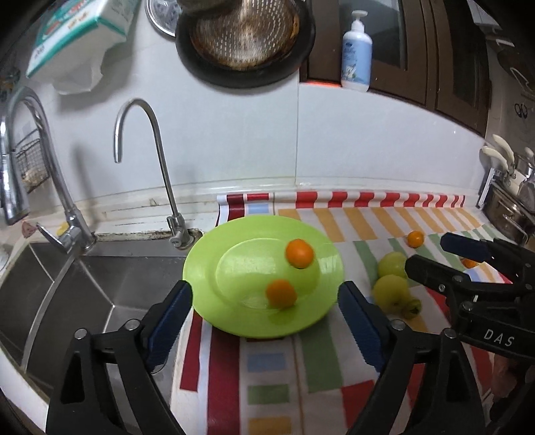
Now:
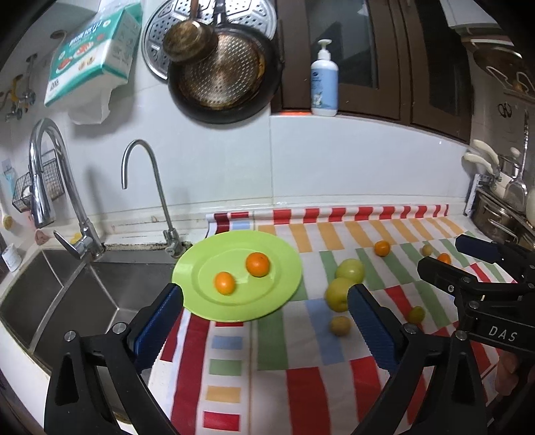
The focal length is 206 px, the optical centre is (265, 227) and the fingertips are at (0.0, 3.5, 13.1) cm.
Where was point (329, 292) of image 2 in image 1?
[377, 291]
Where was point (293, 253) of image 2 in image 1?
[327, 244]
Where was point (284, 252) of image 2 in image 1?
[317, 243]
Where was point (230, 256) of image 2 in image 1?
[251, 248]
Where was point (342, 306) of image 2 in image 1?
[395, 308]
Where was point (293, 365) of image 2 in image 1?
[348, 381]
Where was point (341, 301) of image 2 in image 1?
[393, 303]
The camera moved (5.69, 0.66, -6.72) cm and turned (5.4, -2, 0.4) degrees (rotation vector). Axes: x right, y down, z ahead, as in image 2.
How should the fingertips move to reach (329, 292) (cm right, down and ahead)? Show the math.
Same point in image 1: (377, 291)
Lens distortion: too large to triangulate
Depth by eye ≈ 26.2 cm
Right of the camera ≈ 8.7 cm
Down from the camera ≈ 8.8 cm
Offset = (right, down, depth) − fingertips = (8.7, 8.8, 26.2) − (0.0, 3.5, 13.1) = (8.7, 5.3, 13.1) cm
Between the fingers? no
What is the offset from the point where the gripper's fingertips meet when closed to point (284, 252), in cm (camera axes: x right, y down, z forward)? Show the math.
Same point in image 1: (317, 243)
Lens distortion: small
Without the rotation = (317, 243) rotated by (-5.4, 2, -0.4) degrees = (326, 263)
Parallax in x = 326 − 284 = 42 px
Pixels from centre = 326 − 265 = 61 px
Depth = (focal length × move right − pixels from centre × move ahead) ÷ parallax = (206 × 5.69 − 61 × (-6.72)) ÷ 42 = (1172.14 − (-409.92)) ÷ 42 = 1582.06 ÷ 42 = 37.7 cm
Right of the camera = (x − centre x) × depth ÷ focal length = (284 − 265) × 37.7 ÷ 206 = 3.5 cm
Down from the camera = (y − centre y) × depth ÷ focal length = (252 − 227) × 37.7 ÷ 206 = 4.6 cm
Offset = (right, down, depth) − fingertips = (3.5, 4.6, 37.7) − (0.0, 3.5, 13.1) = (3.5, 1.1, 24.6) cm
Between the fingers? no
